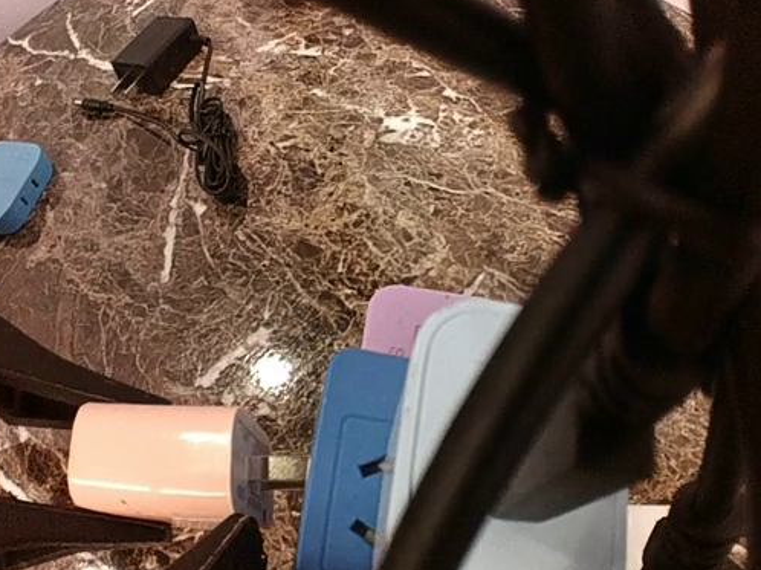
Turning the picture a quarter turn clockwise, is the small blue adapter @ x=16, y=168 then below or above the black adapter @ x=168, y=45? above
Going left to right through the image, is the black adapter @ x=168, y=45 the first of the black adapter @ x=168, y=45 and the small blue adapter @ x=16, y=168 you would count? no
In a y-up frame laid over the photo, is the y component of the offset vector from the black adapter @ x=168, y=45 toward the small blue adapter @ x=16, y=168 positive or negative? negative
